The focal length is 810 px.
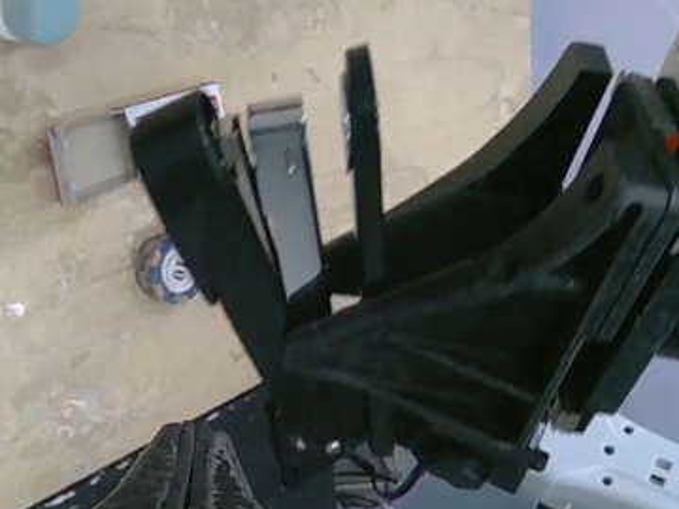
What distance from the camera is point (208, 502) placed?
99 millimetres

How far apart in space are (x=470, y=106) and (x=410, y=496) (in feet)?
1.07

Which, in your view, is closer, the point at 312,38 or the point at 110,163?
the point at 110,163

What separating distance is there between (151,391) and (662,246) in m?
0.33

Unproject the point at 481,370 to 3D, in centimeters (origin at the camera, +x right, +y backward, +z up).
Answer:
(4.3, -25.4, -3.6)

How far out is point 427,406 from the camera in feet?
0.87

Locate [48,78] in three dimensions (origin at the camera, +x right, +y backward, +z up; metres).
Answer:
(-0.146, -0.395, 0.088)

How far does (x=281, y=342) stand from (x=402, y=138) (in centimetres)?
37.6

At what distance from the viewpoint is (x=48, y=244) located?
0.41 meters

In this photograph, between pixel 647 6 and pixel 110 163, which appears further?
pixel 647 6

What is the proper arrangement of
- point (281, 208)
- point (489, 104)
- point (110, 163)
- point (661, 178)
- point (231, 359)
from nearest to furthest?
point (661, 178) < point (281, 208) < point (110, 163) < point (231, 359) < point (489, 104)

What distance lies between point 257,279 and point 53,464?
23.4 cm

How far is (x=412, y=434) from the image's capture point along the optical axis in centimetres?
29.6

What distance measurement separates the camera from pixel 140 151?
0.757 feet

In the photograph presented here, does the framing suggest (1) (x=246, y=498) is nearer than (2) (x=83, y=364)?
Yes

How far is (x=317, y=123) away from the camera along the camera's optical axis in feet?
1.80

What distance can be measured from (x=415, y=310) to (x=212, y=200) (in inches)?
2.73

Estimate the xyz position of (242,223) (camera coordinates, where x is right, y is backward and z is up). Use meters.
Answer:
(-0.030, -0.245, 0.009)

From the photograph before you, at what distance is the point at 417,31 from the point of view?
0.62 metres

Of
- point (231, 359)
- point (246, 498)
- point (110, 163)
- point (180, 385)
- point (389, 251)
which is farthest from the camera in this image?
point (231, 359)

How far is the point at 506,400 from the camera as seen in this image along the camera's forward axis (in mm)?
261

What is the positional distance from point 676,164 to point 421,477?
0.52 m

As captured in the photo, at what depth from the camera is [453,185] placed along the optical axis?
0.28m
